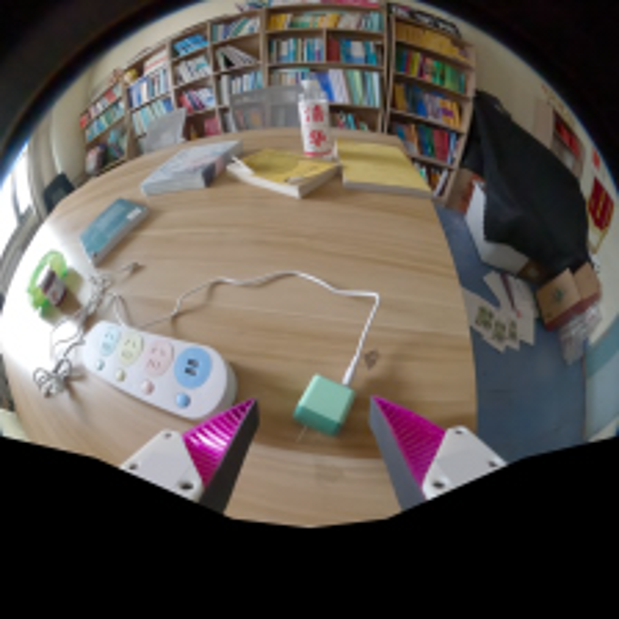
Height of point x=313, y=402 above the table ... 29 mm.
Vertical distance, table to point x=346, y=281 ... 0 mm.
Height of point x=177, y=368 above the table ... 32 mm.
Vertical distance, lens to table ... 227 mm.
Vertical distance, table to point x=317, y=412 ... 30 mm.
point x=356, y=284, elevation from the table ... 0 mm.
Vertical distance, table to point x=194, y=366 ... 32 mm.
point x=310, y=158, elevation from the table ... 26 mm.
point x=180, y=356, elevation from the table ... 32 mm.
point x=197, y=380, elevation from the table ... 32 mm.
